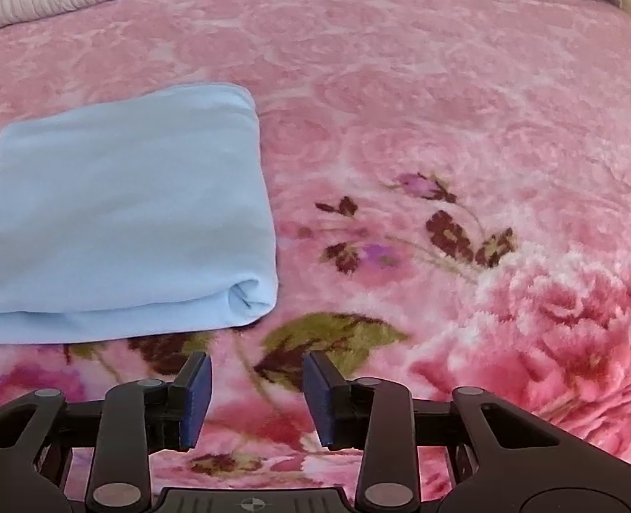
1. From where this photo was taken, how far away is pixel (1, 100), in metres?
Approximately 0.50 m.
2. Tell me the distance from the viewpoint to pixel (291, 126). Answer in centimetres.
Approximately 41 cm.
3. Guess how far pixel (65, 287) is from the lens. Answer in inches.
Approximately 9 in.
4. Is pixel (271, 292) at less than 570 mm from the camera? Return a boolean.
True
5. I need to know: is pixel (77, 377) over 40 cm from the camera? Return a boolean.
False
